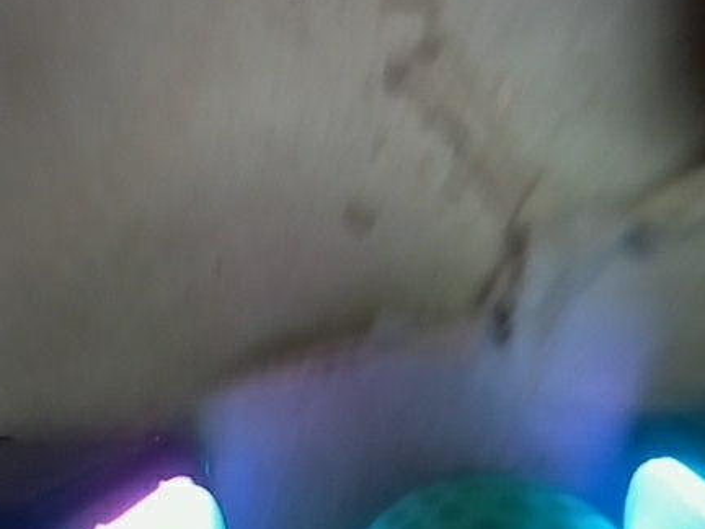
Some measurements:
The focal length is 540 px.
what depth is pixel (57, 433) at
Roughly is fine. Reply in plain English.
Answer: The camera is separated from pixel (57, 433) by 7 cm.
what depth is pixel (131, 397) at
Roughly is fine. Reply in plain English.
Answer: The camera is separated from pixel (131, 397) by 7 cm.
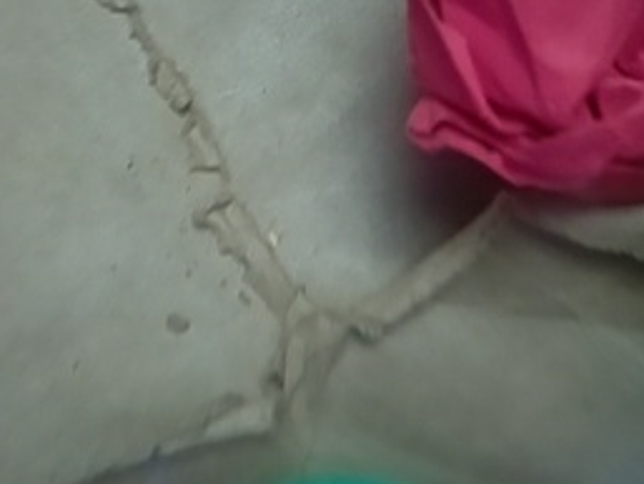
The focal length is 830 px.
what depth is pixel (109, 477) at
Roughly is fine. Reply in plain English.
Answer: The camera is separated from pixel (109, 477) by 13 cm.
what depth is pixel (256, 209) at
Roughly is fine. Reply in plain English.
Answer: The camera is separated from pixel (256, 209) by 13 cm.
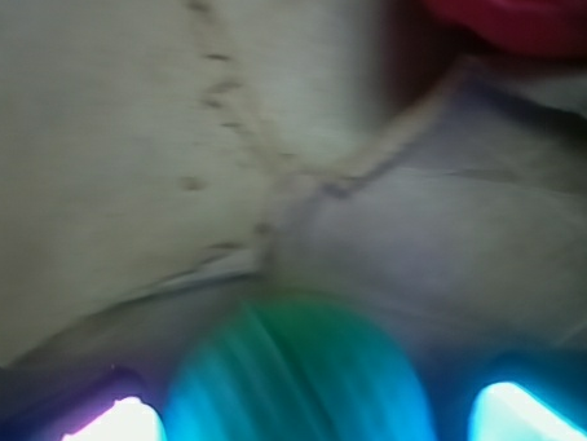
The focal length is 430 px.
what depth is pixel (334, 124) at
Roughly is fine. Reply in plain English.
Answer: The camera is separated from pixel (334, 124) by 9 cm.
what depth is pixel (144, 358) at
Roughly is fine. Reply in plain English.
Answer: The camera is separated from pixel (144, 358) by 9 cm.
